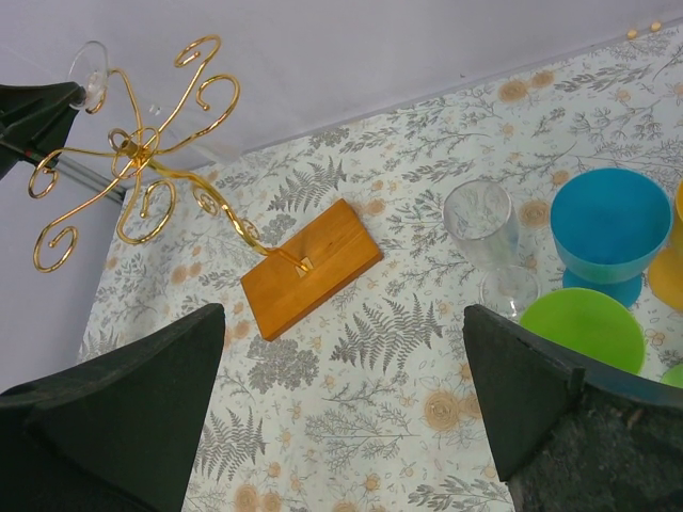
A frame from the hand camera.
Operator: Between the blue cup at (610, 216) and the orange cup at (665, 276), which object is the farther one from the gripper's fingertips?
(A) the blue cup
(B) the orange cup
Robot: (B) the orange cup
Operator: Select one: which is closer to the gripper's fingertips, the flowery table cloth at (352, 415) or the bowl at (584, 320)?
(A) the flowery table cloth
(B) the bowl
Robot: (B) the bowl
